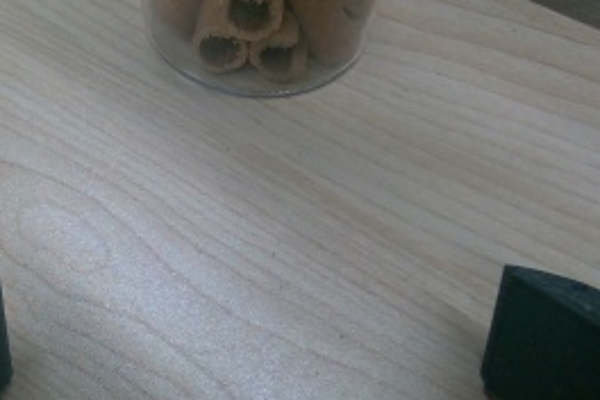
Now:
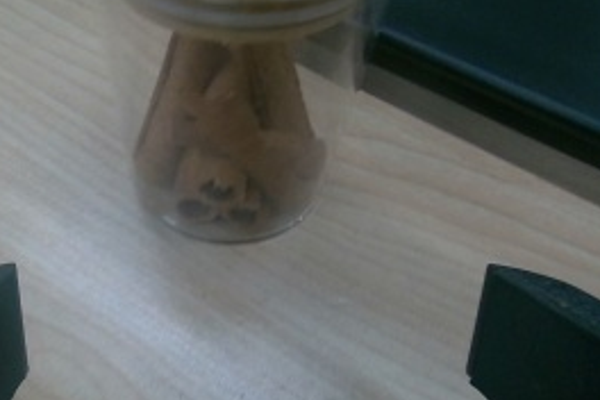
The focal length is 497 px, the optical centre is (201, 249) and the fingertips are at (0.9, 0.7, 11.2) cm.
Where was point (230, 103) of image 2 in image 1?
out of view
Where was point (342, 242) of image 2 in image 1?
[389, 99]
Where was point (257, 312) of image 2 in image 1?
[291, 167]
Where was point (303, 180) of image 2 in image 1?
[349, 18]
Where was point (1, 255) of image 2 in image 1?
out of view
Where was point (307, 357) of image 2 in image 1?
[353, 218]
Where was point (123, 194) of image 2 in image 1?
[137, 46]
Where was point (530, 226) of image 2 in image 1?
out of view
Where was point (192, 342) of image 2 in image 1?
[213, 196]
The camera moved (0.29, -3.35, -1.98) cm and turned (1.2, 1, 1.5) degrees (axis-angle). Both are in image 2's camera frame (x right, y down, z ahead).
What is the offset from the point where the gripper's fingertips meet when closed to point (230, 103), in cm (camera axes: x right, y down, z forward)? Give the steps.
Match in image 1: out of view, so can't triangulate
Estimated depth ≈ 10.6 cm
Right of the camera = (x - centre x) × depth / focal length = (230 - 201) × 10.6 / 497 = 0.6 cm
Down from the camera = (y - centre y) × depth / focal length = (103 - 249) × 10.6 / 497 = -3.1 cm
From the fingertips = (right, down, depth) - fingertips = (0.6, -3.1, 10.6) - (0.9, 0.7, 11.2) = (-0.3, -3.8, -0.6) cm
Would the fingertips close on that exact spot? no
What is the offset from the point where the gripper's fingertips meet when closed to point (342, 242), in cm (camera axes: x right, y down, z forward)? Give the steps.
Match in image 1: (389, 99)
Lens distortion: small
Corrected for the turn = (389, 99) rotated by (-1.2, -1, -1.5) degrees = (374, 107)
Shift in y = 107 - 242 = -135 px
Pixels from centre = 107 - 249 = -142 px
Depth = (focal length × move down - pixels from centre × move ahead) / shift = (497 × (-3.35) - (-142) × (-1.98)) / (-135) = (-1664.95 - 281.16) / (-135) = -1946.11 / (-135) = 14.4 cm
Right of the camera = (x - centre x) × depth / focal length = (342 - 201) × 14.4 / 497 = 4.1 cm
Down from the camera = (y - centre y) × depth / focal length = (242 - 249) × 14.4 / 497 = -0.2 cm
From the fingertips = (right, down, depth) - fingertips = (4.1, -0.2, 14.4) - (0.9, 0.7, 11.2) = (3.2, -0.9, 3.2) cm
Would the fingertips close on that exact spot? no
